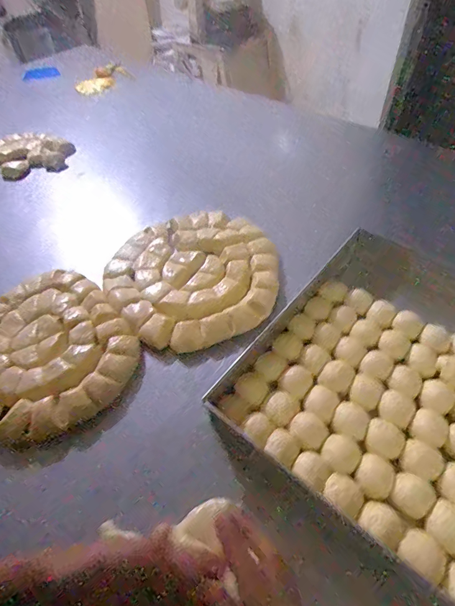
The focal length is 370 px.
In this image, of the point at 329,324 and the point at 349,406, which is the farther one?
the point at 329,324

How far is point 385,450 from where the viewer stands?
43.5cm

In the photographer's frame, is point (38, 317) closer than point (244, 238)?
Yes

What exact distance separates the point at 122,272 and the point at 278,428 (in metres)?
0.39

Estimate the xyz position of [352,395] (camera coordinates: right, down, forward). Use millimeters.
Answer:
(163, 121, 483)

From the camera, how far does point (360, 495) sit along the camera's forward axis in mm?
406

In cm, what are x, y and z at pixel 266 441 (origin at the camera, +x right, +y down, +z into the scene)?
(4.6, 16.5, 44.0)

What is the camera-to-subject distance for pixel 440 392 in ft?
1.57

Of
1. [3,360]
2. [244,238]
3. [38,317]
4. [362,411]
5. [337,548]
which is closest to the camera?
[337,548]

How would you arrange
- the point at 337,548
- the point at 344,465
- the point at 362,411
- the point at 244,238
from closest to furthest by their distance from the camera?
1. the point at 337,548
2. the point at 344,465
3. the point at 362,411
4. the point at 244,238

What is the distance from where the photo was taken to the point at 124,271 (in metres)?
0.67

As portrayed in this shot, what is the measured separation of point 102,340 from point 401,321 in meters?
0.45

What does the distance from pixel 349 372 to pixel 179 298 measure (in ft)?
0.93

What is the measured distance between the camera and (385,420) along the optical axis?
45.8 centimetres

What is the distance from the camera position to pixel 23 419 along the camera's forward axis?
0.48 meters

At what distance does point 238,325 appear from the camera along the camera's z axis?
1.891 ft

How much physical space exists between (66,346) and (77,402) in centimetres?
8.9

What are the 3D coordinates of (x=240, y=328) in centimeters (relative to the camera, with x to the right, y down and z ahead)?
(2.0, 3.9, 57.6)

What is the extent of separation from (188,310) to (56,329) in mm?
203

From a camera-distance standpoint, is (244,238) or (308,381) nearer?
(308,381)

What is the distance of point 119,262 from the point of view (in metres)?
0.69

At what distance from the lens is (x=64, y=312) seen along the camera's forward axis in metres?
0.59

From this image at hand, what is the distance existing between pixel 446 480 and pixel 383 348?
0.579 feet
